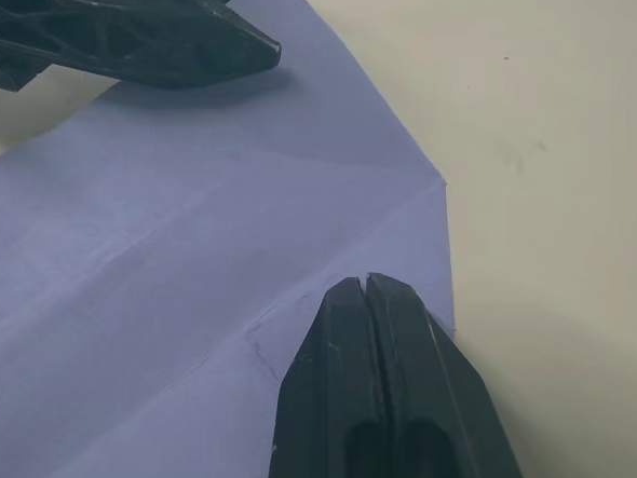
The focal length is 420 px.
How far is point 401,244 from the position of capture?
10.5cm

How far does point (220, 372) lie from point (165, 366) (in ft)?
0.048

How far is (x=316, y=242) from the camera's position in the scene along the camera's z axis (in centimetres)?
10.9

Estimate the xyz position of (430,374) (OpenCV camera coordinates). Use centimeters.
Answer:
(1.7, 2.1, 6.3)

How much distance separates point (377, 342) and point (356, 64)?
9.3 cm

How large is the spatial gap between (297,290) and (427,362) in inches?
1.70

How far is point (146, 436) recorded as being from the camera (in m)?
0.092

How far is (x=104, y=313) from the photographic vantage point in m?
0.106

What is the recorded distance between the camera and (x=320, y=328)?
0.072 meters

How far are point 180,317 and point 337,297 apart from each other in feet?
0.152

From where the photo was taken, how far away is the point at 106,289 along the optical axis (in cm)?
10.8

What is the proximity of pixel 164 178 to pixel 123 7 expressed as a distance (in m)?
0.043

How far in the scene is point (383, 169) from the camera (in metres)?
0.117

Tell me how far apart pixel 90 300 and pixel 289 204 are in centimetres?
5.6

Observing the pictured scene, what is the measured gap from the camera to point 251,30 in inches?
4.41

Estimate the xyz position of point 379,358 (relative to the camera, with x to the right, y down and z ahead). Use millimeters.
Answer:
(10, 19, 67)

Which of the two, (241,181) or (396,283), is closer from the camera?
(396,283)

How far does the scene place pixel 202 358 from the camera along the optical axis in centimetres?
9.9

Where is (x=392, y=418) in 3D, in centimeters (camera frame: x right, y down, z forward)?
(1.1, 2.6, 6.0)

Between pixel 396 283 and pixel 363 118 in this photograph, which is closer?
pixel 396 283

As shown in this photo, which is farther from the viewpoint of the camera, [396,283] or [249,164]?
[249,164]
